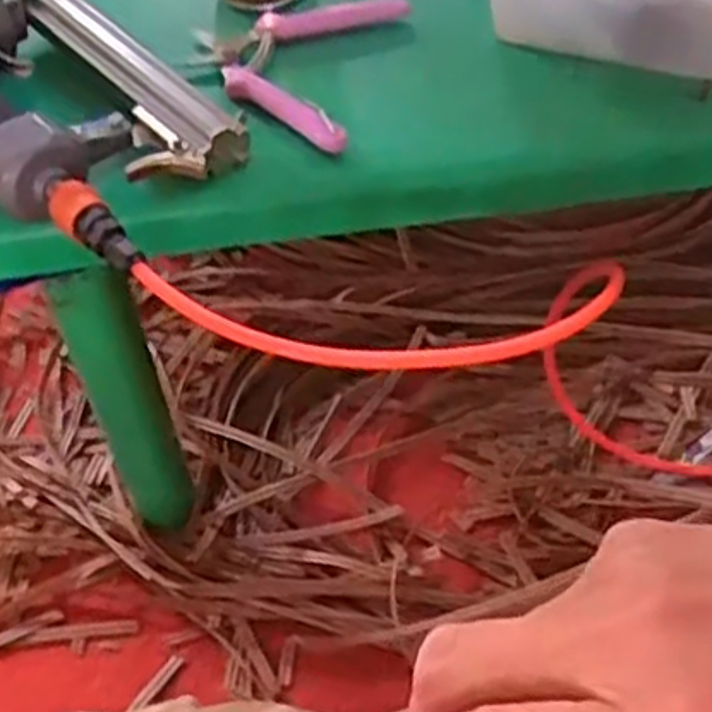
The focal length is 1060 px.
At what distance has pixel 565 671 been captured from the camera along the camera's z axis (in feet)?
0.695

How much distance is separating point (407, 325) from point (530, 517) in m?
0.280

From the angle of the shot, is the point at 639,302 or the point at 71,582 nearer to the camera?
the point at 71,582

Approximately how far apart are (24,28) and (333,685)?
0.575 metres

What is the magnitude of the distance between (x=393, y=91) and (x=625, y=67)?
0.508 feet

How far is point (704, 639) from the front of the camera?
204 millimetres

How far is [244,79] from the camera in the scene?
65.3 cm

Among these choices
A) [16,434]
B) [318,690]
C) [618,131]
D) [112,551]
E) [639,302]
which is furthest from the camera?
[639,302]

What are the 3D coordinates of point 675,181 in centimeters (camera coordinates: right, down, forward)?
(19.3, -10.6, 64.6)

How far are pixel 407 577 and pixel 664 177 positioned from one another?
0.477 m

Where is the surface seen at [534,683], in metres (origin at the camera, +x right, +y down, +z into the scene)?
(0.036, 0.067, 0.216)

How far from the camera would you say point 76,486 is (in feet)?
3.461

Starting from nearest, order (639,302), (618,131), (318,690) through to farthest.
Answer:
(618,131) → (318,690) → (639,302)

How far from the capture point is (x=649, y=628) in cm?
20.5

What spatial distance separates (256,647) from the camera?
94.8 cm

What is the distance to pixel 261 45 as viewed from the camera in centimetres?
68.4

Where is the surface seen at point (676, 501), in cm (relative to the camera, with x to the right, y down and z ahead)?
(30.7, 14.0, 102.2)

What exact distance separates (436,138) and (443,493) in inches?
19.69

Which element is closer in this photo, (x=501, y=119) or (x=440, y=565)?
(x=501, y=119)

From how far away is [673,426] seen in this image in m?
1.124

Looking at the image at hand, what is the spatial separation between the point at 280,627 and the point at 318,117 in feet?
1.700

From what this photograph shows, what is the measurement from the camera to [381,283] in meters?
1.249

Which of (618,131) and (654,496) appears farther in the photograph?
(654,496)
